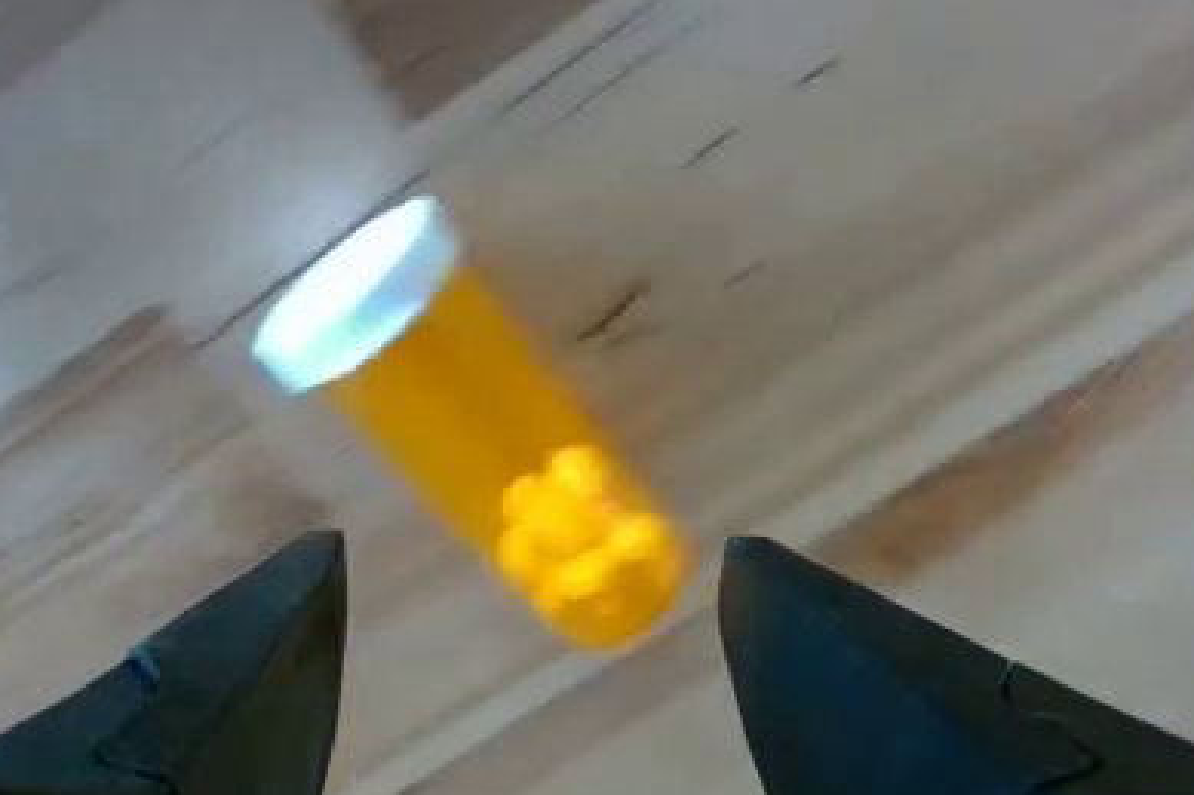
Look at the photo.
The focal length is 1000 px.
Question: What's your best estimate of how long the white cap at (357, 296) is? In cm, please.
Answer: Roughly 3.1 cm.

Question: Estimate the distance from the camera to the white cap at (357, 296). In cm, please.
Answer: Maybe 12.6 cm.

